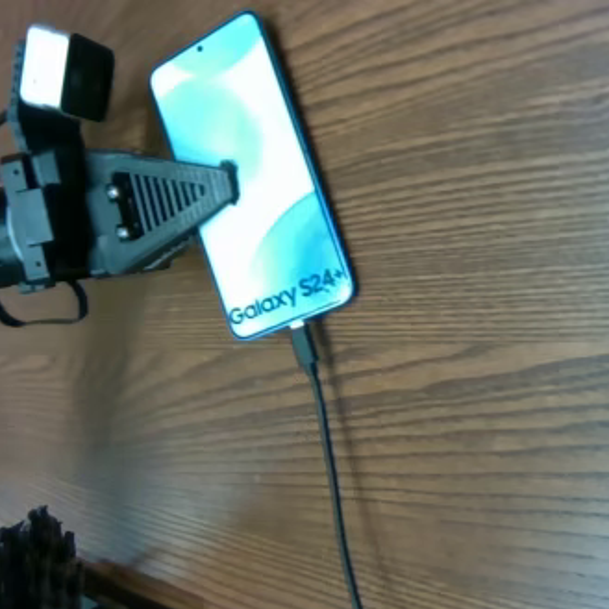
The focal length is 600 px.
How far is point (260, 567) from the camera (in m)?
0.387
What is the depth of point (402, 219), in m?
0.279
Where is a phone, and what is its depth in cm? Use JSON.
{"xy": [219, 89], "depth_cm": 31.2}
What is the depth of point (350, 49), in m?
0.283
